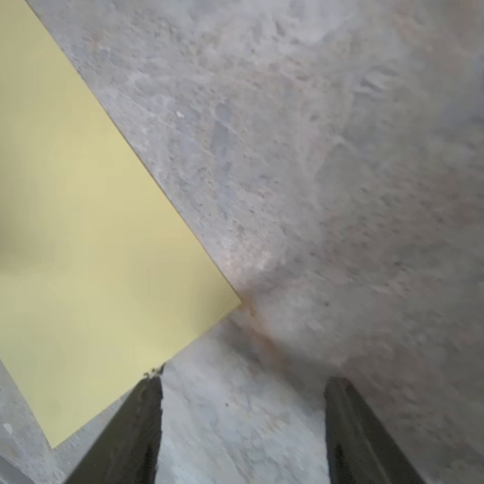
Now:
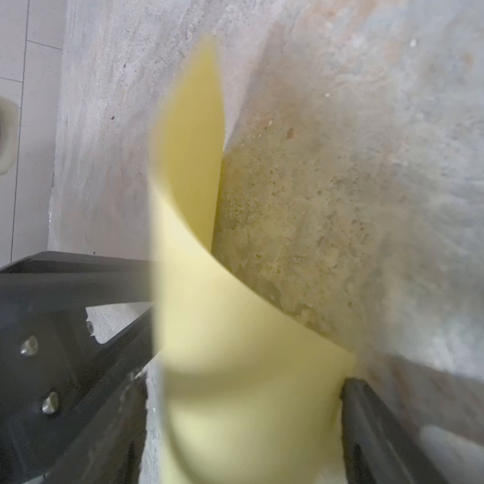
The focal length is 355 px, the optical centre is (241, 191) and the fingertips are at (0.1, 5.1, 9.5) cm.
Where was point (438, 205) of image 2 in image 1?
[133, 81]
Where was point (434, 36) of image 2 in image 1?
out of view
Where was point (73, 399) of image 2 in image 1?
out of view
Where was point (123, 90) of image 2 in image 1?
out of view
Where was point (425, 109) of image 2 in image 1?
out of view
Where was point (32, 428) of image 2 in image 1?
out of view
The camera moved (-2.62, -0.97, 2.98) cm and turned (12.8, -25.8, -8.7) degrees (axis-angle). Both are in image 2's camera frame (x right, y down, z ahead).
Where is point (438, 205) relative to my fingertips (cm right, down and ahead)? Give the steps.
Match in image 1: (133, 81)
Lens distortion: small
With the camera's turn undone = (133, 81) rotated by (-12.8, 25.8, 8.7) degrees = (308, 164)
Shift in x = 308 - 438 = -130 px
Pixels from centre = 308 - 241 = 67 px
Depth = (focal length * move right - pixels from centre * move ahead) / shift = (355 * (-2.62) - 67 * 2.98) / (-130) = (-930.1 - 199.66) / (-130) = -1129.76 / (-130) = 8.7 cm
Right of the camera = (x - centre x) * depth / focal length = (438 - 241) * 8.7 / 355 = 4.8 cm
Down from the camera = (y - centre y) * depth / focal length = (205 - 191) * 8.7 / 355 = 0.3 cm
From the fingertips = (right, down, depth) - fingertips = (4.8, 0.3, 8.7) - (0.1, 5.1, 9.5) = (4.7, -4.8, -0.8) cm
Between the fingers? no
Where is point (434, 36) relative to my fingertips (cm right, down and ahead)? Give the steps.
Match in image 1: out of view, so can't triangulate
Depth by eye: about 8.8 cm
Right of the camera: about 4.8 cm
Down from the camera: about -3.6 cm
From the fingertips = (right, down, depth) - fingertips = (4.8, -3.6, 8.8) - (0.1, 5.1, 9.5) = (4.7, -8.7, -0.7) cm
Between the fingers? no
